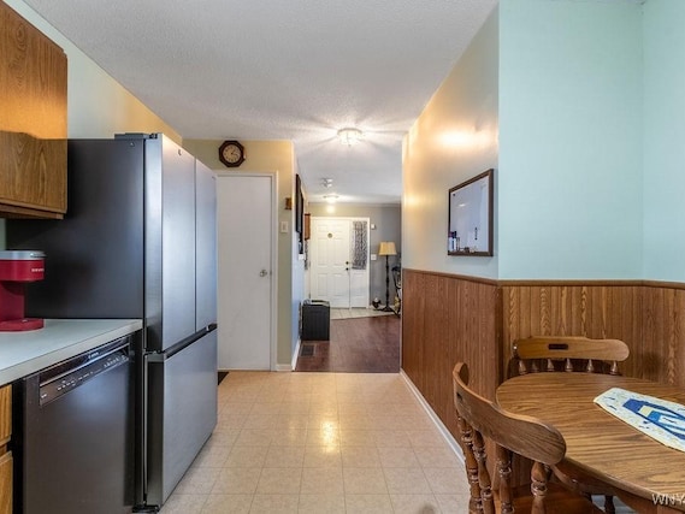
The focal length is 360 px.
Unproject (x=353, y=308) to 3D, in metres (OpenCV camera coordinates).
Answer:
(0.23, 1.13, 7.86)

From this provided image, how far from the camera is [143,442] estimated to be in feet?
5.13

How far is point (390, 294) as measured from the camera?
8064 mm

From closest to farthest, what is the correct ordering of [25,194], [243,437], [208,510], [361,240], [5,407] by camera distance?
[5,407], [25,194], [208,510], [243,437], [361,240]

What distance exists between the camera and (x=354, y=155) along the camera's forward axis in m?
4.12

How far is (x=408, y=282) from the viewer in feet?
10.8

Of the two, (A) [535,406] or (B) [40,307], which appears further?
(B) [40,307]

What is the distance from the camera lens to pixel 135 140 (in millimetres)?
1565

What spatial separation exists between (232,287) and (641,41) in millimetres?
3405

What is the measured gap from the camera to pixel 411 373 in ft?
10.3

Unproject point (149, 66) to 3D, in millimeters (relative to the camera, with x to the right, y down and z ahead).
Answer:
(-1192, -1176, 2205)

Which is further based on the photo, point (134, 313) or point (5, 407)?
point (134, 313)

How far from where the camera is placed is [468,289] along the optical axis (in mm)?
1929

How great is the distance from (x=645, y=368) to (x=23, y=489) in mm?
2359

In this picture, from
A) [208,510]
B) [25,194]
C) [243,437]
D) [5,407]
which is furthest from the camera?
[243,437]

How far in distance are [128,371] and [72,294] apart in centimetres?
43

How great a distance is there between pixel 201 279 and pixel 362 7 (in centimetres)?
161

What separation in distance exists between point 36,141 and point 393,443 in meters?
2.35

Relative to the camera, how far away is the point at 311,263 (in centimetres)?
781

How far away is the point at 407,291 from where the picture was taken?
3328 millimetres

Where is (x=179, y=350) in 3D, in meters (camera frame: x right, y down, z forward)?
(-0.79, 0.46, 1.74)

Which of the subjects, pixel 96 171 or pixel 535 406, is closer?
pixel 535 406

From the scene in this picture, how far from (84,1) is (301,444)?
8.41 feet
